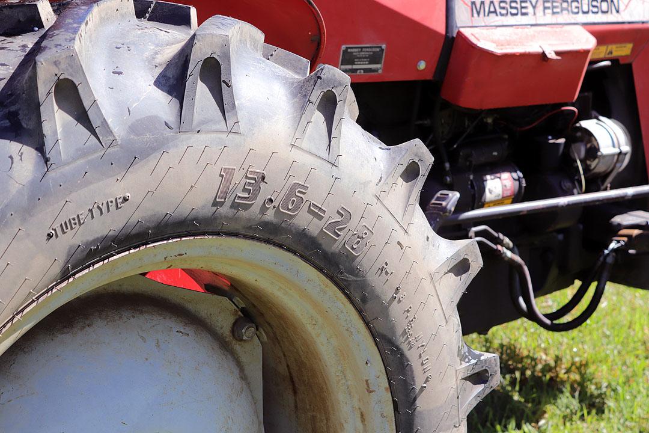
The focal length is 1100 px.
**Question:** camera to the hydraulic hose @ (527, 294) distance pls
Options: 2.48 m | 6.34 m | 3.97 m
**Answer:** 2.48 m

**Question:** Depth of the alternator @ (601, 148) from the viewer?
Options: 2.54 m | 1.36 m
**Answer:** 2.54 m

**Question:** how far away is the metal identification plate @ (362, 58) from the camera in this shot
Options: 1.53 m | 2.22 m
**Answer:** 2.22 m

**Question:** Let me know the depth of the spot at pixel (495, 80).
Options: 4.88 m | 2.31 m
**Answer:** 2.31 m

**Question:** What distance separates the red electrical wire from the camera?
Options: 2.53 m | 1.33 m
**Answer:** 2.53 m

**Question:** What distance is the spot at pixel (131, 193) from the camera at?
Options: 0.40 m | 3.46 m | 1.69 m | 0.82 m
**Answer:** 1.69 m

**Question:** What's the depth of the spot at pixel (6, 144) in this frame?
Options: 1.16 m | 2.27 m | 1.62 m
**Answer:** 1.62 m

